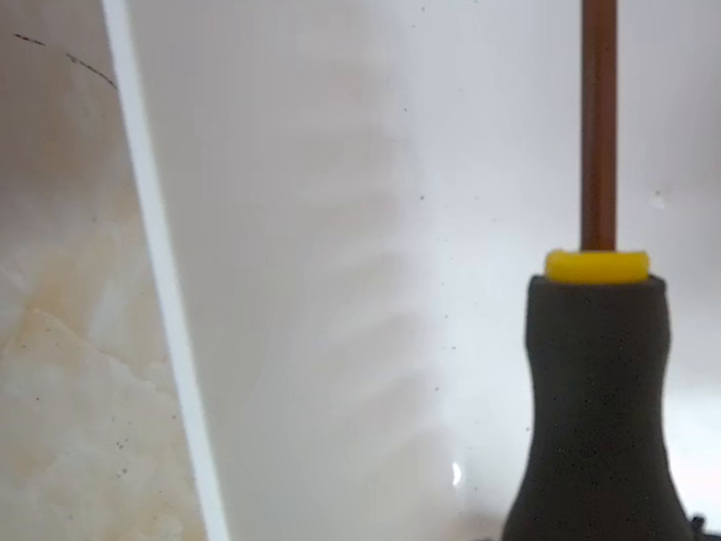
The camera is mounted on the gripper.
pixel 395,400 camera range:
17.8 centimetres
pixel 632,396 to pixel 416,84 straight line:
10.7 centimetres
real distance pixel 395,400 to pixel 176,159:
7.4 centimetres
